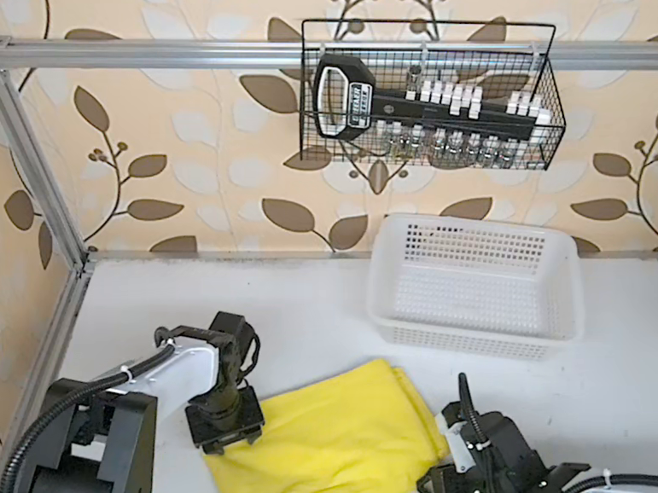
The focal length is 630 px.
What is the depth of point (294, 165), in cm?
110.0
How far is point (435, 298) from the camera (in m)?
1.163
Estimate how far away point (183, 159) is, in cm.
109.8
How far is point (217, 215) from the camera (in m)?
1.193
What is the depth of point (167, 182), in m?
1.130
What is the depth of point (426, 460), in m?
0.923
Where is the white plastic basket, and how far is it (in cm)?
(457, 283), 118.3 cm
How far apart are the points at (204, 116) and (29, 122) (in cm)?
29.3
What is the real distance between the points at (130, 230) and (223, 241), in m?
0.179
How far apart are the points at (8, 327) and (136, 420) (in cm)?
64.1
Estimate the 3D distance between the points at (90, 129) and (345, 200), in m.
0.453
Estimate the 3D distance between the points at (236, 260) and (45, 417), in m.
0.780
